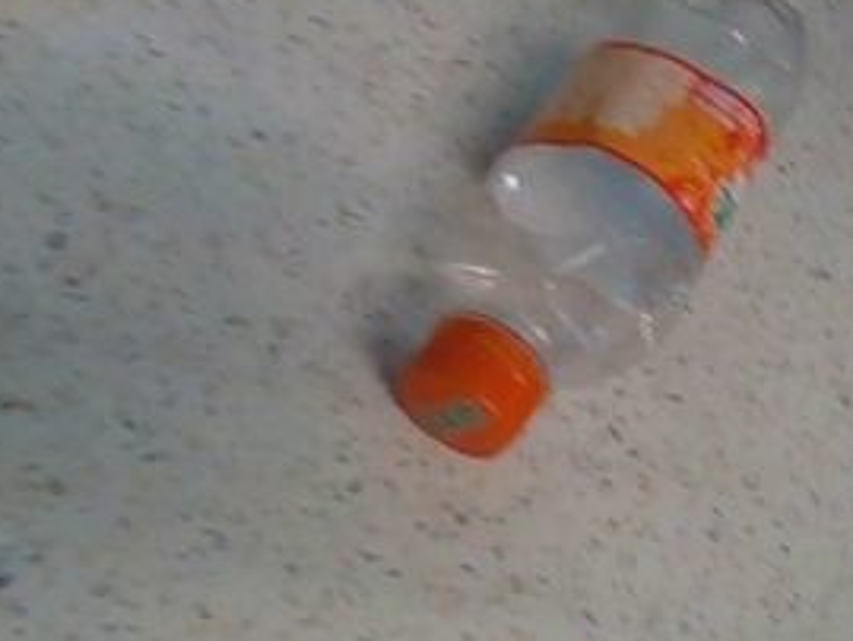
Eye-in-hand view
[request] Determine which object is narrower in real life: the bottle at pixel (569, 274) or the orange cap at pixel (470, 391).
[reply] The orange cap.
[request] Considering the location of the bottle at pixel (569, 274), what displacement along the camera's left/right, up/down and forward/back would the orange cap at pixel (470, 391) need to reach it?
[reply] Right 2.3 centimeters; up 2.6 centimeters; forward 1.0 centimeters.
